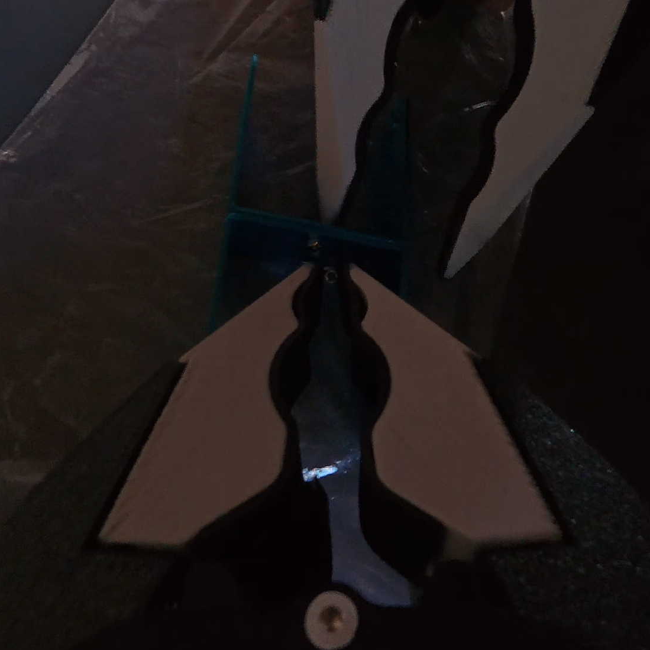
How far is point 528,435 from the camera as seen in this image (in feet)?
0.257

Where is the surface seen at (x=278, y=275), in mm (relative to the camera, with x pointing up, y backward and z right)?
(17, -161, -15)

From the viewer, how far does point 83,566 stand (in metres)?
0.062

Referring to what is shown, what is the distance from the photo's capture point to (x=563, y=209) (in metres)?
0.201

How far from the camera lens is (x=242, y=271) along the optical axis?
0.158 meters

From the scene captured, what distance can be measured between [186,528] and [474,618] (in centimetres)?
3.8

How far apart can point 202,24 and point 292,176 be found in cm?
7.0

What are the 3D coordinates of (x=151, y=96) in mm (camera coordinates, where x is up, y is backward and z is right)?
(81, -167, -60)

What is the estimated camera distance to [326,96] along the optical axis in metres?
0.137

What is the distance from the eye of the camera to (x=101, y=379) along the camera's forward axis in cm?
14.2

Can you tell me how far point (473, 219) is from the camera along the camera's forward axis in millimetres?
143

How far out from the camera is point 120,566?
6.2 cm

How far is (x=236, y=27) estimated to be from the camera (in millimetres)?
182

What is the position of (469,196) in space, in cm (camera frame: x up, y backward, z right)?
(4.0, -14.4, 4.5)
